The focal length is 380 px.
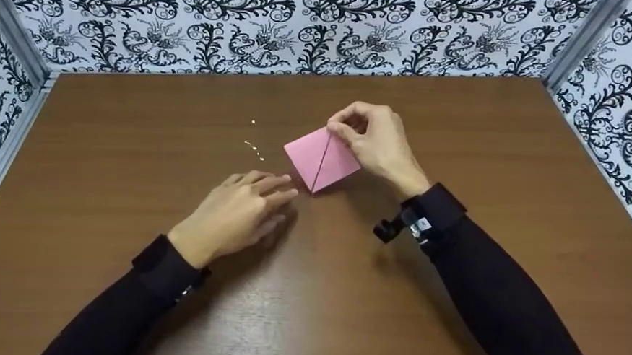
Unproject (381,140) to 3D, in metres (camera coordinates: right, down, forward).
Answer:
(0.089, -0.052, 0.538)

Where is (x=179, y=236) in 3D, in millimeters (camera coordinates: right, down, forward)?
(-172, 75, 462)

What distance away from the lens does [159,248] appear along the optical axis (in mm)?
457

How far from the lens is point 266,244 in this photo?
61.1cm

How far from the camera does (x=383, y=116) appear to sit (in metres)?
0.543

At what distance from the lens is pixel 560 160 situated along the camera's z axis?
783 millimetres

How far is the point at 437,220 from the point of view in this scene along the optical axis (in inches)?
19.97

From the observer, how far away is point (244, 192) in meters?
0.506

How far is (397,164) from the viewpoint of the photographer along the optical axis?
1.724ft

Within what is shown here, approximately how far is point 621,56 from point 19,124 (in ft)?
4.083

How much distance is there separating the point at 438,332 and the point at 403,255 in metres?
0.115

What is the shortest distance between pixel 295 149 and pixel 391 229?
19.8 cm

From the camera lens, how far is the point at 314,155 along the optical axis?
0.628 meters

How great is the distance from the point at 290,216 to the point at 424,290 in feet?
0.755

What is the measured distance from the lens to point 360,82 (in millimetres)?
888

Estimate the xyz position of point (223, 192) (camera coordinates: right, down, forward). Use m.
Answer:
(-0.127, 0.022, 0.508)
